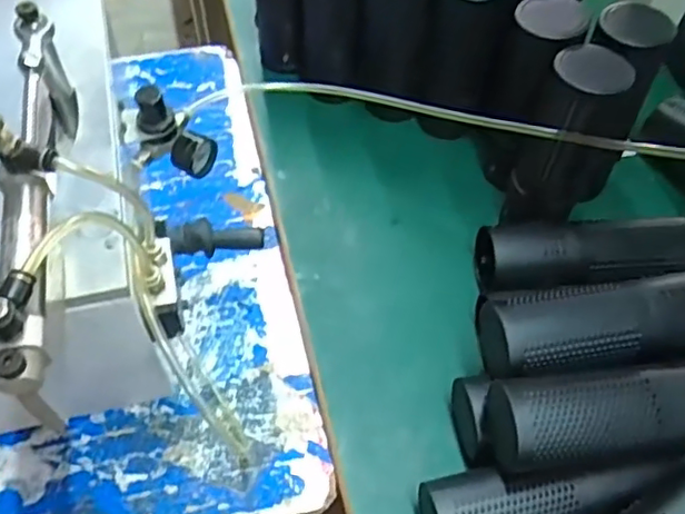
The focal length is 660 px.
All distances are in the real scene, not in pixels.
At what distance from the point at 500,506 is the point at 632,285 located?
170 mm

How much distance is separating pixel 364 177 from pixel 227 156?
0.455 ft

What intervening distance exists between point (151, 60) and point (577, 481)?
1.899 feet

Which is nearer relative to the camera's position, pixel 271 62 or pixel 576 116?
pixel 576 116

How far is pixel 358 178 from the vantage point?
0.613 meters

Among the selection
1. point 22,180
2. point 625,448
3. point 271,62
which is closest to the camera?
point 22,180

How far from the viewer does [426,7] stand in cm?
53.8

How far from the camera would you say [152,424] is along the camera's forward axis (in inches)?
19.36

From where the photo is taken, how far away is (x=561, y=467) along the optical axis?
39.2 cm

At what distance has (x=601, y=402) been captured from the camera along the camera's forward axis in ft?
1.266

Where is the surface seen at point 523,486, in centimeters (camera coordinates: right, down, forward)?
(11.0, 14.0, 40.2)

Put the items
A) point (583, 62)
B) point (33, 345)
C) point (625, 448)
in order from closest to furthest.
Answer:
point (33, 345) → point (625, 448) → point (583, 62)

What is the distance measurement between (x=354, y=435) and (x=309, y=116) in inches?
12.75

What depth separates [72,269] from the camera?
382 millimetres

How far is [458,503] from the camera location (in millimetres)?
397

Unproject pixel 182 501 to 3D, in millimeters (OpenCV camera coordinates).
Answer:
(-111, 169, 456)

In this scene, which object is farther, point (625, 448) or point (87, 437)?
point (87, 437)

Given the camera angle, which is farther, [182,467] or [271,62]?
[271,62]

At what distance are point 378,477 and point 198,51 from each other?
0.493m

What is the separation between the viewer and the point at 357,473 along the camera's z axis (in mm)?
459

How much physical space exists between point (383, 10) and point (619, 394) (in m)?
0.362

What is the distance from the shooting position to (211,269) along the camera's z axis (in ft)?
1.877

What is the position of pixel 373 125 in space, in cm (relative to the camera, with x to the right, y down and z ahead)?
(3.0, -13.1, 65.4)
